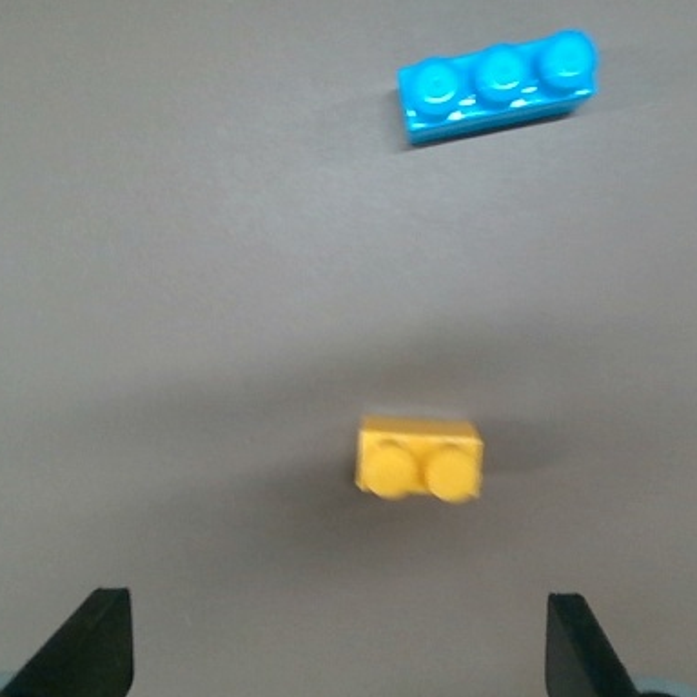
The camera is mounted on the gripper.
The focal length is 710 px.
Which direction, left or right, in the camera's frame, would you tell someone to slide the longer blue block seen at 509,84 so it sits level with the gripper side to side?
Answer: left
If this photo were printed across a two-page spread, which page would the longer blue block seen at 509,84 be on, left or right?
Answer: right
